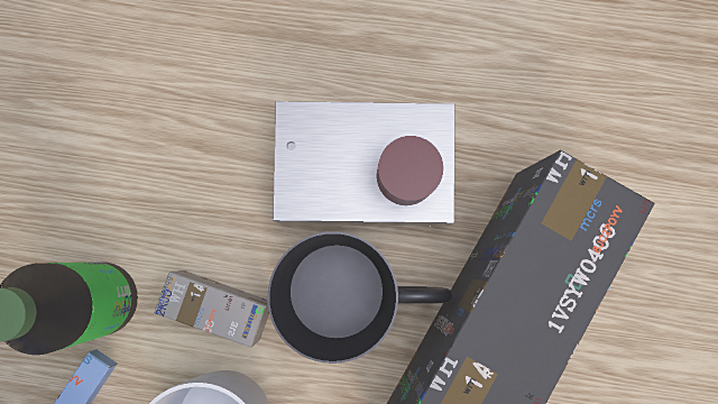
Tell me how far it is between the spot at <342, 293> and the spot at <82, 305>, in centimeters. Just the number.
19.0
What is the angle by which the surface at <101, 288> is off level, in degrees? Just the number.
90
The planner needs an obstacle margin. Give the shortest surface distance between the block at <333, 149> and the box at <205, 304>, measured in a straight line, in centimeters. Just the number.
5.9
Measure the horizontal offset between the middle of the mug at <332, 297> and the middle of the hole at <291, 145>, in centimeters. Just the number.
11.3
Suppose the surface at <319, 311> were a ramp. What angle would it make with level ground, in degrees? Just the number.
0
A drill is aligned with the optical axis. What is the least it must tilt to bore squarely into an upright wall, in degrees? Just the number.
85
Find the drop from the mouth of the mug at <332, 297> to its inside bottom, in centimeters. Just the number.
7.4
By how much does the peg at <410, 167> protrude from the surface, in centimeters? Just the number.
4.6
